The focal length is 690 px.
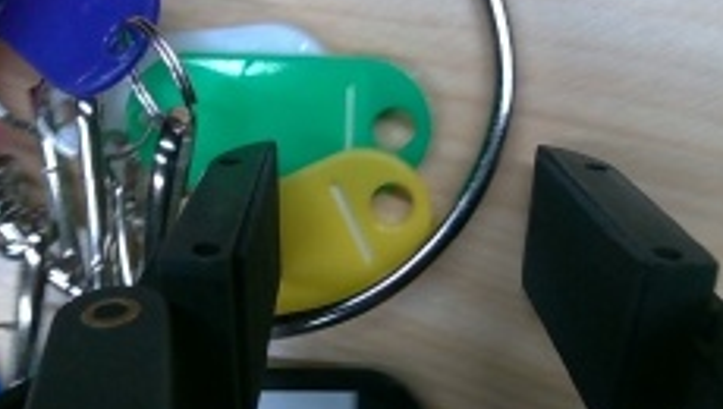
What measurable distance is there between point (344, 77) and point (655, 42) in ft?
0.16

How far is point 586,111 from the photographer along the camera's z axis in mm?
109

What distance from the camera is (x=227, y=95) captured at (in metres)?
0.11

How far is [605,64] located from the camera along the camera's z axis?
0.11 metres

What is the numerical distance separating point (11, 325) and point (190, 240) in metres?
0.07

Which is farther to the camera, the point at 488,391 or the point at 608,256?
the point at 488,391

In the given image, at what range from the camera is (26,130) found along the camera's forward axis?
11.1cm

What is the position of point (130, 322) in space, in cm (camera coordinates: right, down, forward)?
(-2.2, 1.1, 6.6)

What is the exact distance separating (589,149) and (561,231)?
0.03 m

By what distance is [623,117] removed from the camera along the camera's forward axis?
0.356ft

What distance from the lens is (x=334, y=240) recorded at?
10.7 cm

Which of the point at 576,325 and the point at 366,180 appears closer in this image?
the point at 576,325

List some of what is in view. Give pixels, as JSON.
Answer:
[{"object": "big ring", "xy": [485, 55]}]

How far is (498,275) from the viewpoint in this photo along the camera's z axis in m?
0.11

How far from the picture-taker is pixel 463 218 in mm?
107

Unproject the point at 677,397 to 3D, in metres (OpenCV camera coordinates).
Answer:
(0.033, 0.020, 0.073)

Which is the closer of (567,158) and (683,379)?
(683,379)

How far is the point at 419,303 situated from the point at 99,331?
2.39 inches
